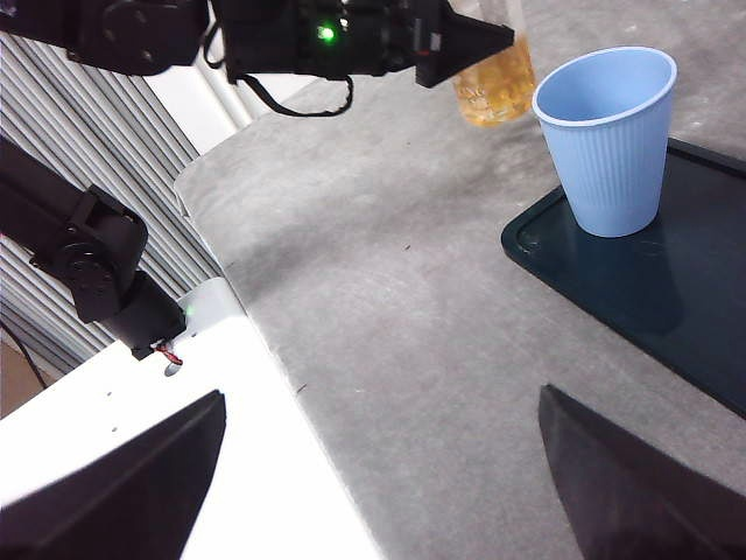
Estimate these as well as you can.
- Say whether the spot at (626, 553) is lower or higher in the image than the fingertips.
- lower
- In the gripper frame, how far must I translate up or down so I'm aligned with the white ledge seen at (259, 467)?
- down by 182 mm
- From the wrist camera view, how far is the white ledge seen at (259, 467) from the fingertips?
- 277 mm
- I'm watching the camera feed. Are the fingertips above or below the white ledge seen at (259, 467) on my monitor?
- above
